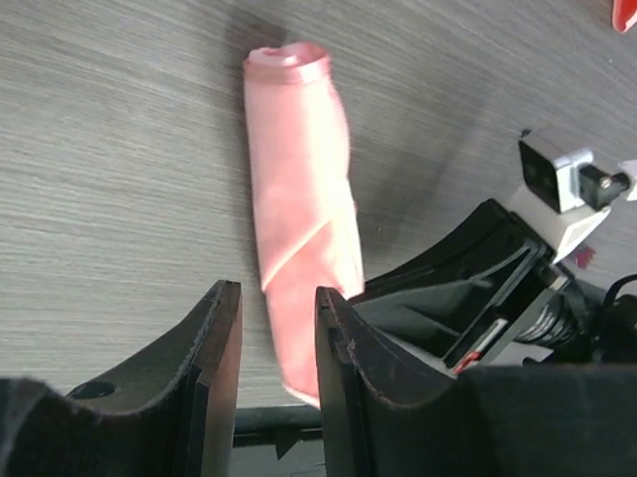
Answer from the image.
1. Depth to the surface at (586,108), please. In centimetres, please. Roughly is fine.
Approx. 47 centimetres.
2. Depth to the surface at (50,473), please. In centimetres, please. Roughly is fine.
Approx. 3 centimetres.
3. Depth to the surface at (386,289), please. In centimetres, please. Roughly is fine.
Approx. 32 centimetres.
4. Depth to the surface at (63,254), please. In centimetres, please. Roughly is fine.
Approx. 28 centimetres.
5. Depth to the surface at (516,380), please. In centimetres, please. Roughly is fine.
Approx. 4 centimetres.
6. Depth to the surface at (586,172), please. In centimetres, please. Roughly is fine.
Approx. 29 centimetres.
